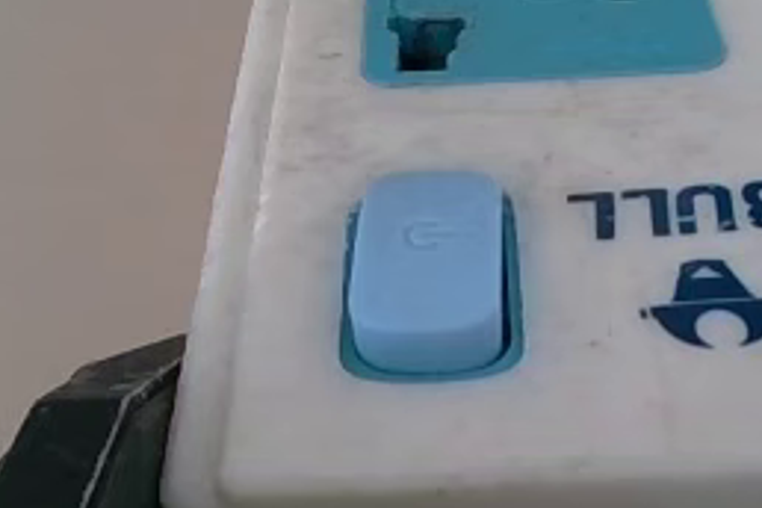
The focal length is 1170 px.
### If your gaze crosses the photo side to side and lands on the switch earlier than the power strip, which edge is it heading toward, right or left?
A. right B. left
A

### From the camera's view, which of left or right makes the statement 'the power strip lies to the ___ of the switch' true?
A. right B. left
A

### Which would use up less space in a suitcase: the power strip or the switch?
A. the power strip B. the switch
B

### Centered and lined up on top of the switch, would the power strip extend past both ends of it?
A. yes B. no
A

